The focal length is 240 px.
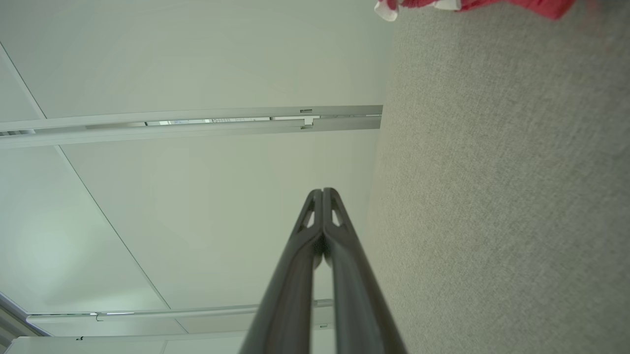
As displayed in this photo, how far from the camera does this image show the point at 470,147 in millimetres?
182

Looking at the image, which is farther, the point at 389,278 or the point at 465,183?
the point at 389,278

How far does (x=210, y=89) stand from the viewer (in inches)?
24.29

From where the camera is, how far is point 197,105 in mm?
635

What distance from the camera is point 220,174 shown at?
0.741 m

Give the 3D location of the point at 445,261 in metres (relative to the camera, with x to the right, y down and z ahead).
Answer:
(0.117, 0.077, 0.219)

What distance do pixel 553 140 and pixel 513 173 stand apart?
3.0cm

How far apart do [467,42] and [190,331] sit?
152.1 centimetres

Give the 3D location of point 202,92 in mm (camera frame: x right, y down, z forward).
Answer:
(-292, -218, 619)

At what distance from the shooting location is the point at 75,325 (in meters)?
1.081

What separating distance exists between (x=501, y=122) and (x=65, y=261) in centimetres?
132.1

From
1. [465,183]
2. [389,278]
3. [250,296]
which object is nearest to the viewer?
[465,183]

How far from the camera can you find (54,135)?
0.620 metres

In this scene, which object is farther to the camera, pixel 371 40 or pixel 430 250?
pixel 371 40

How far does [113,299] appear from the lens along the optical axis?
0.999 m

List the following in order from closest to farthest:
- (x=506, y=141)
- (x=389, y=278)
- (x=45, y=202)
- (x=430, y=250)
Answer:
1. (x=506, y=141)
2. (x=430, y=250)
3. (x=389, y=278)
4. (x=45, y=202)

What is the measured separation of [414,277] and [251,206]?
628 millimetres

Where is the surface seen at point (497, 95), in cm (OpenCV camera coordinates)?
(11.7, -5.3, 15.5)

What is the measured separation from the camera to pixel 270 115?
26.47 inches

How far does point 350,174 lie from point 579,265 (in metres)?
0.703

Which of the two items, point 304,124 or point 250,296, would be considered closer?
point 304,124

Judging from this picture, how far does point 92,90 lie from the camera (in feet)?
1.911

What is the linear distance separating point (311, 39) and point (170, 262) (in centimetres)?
91.9
